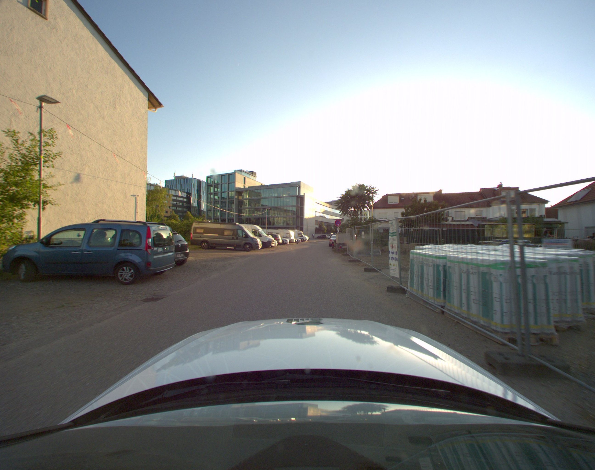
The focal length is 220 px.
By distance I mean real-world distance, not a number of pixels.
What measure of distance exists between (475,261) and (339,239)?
16733mm

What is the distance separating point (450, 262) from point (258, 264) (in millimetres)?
8767

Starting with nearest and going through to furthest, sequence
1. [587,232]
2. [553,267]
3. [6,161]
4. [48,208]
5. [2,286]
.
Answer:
[553,267], [2,286], [6,161], [48,208], [587,232]

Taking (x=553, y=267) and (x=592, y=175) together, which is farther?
(x=553, y=267)

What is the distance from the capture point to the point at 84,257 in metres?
6.39

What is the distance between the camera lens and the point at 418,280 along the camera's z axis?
499cm

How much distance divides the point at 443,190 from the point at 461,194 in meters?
4.02

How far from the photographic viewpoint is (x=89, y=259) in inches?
249

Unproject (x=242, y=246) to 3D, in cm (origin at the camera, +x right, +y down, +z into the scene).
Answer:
(-540, 114, 2020)

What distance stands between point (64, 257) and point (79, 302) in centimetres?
249

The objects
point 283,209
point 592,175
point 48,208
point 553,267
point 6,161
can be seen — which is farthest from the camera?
point 283,209

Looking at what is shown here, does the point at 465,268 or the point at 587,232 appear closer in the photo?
the point at 465,268

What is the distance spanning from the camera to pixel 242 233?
66.5 feet

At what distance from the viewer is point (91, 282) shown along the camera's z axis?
6.59m

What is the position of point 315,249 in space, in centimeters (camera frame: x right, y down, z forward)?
(147, 166, 2424)

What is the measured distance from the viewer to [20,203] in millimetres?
7461

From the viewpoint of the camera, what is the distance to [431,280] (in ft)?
15.0

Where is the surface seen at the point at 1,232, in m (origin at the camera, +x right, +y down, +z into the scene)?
(-9.96, -0.03, 7.37)

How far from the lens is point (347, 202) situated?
69.0ft

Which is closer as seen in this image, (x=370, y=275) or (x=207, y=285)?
(x=207, y=285)

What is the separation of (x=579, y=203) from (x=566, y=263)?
39.4 metres

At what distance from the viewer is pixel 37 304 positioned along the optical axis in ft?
15.1

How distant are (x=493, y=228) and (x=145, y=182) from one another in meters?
24.6
